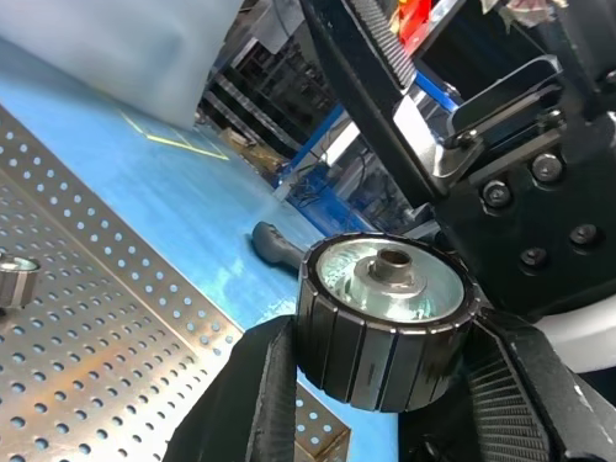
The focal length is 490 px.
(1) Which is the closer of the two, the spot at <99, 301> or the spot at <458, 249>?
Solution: the spot at <458, 249>
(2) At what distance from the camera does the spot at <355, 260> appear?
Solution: 10.2 cm
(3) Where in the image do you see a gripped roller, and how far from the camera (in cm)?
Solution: <382, 318>, 8.3 cm
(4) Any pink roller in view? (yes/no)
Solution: no
